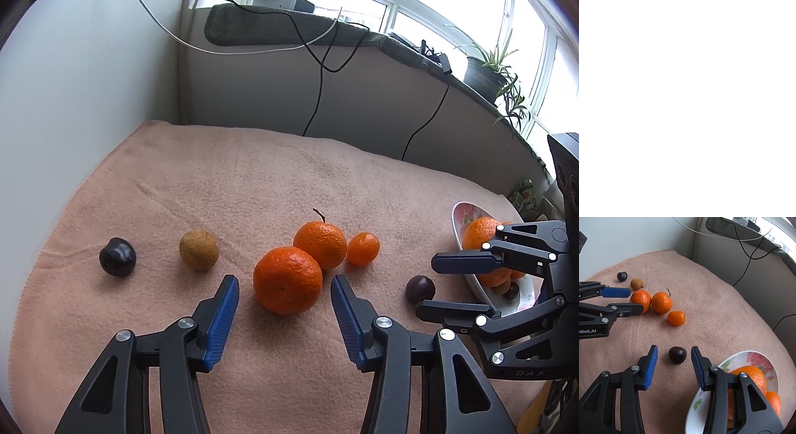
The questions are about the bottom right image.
The dark plum @ (677, 355) is roughly 2.3 centimeters across.
In camera coordinates, the dark plum @ (677, 355) has a depth of 12.7 centimeters.
From where the picture was taken, the flowered plate @ (754, 356) is about 11.6 centimeters away.
